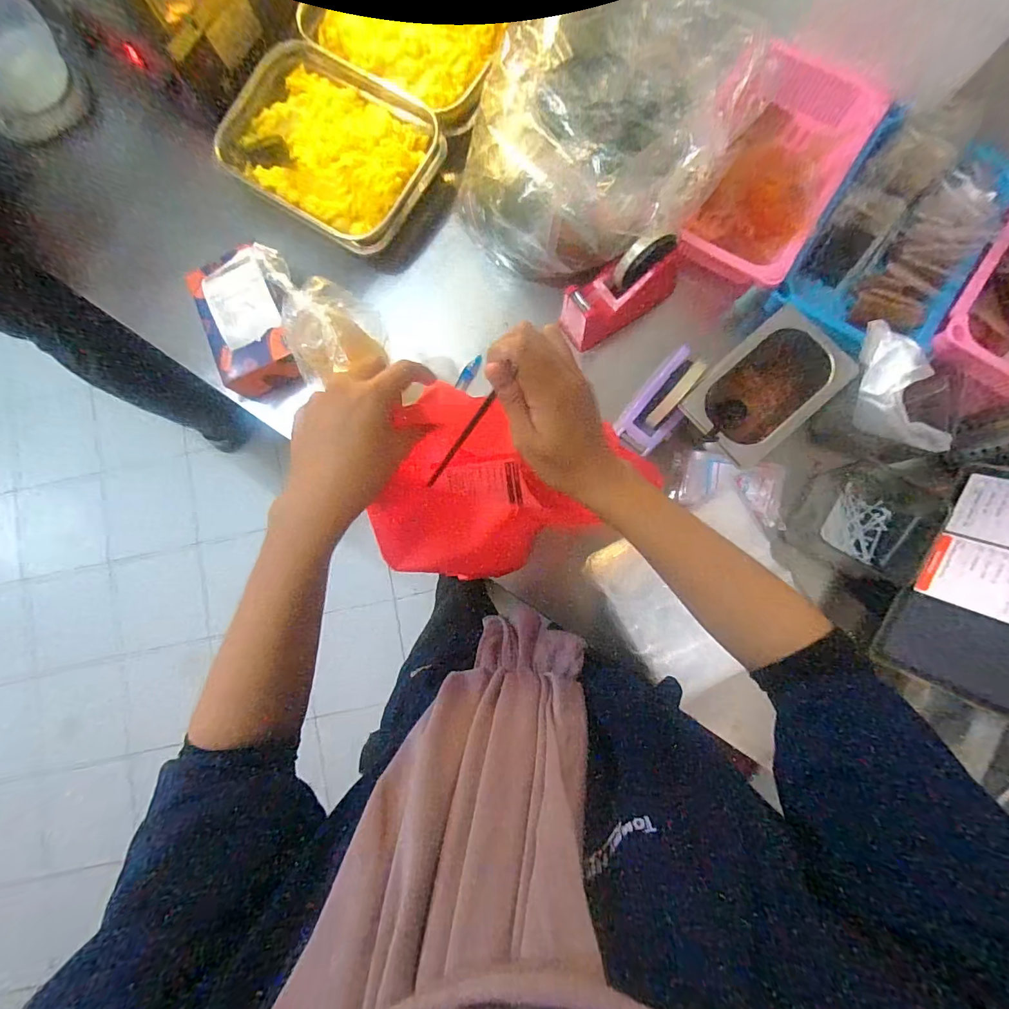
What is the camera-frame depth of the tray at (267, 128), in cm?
60.7
